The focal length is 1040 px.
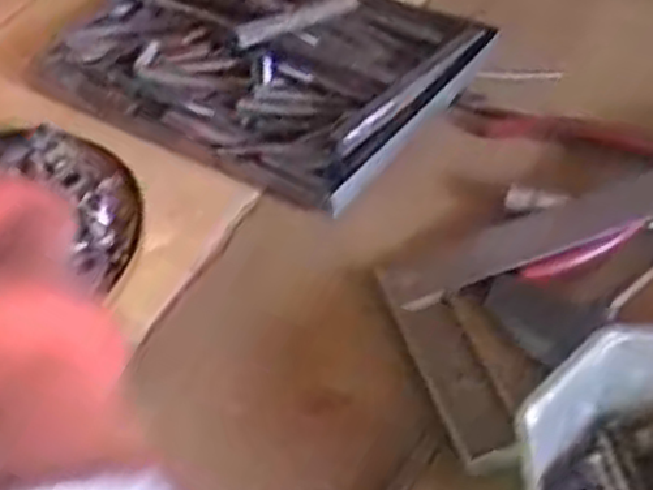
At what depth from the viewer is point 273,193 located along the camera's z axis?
54.4cm

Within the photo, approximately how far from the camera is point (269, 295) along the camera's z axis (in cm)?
50.5

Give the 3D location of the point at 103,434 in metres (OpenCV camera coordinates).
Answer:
(-0.053, 0.045, 0.243)

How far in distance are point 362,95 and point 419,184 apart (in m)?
0.064

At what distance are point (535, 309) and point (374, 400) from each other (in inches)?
3.30

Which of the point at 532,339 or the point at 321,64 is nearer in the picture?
the point at 532,339

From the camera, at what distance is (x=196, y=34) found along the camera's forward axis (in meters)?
0.648

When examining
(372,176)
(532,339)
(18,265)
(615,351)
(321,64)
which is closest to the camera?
(18,265)

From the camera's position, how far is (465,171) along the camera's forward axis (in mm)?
543

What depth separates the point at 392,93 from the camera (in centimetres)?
55.8

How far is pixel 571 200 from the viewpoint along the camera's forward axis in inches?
19.91

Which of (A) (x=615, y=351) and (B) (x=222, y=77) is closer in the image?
(A) (x=615, y=351)

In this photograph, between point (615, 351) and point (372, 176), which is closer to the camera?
point (615, 351)

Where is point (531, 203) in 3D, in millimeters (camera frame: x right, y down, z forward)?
(99, -20, 509)

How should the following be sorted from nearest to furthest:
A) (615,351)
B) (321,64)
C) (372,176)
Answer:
(615,351) < (372,176) < (321,64)

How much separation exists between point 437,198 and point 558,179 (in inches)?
2.37

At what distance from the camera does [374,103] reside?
0.549 metres

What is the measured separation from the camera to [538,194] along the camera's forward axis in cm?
51.0

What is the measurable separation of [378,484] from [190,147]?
0.224 m

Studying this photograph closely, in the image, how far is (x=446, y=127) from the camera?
570 millimetres

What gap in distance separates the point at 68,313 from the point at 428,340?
9.38 inches

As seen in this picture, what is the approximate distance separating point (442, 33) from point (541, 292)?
19.0cm

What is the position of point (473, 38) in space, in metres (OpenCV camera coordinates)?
(0.080, -0.113, 0.573)
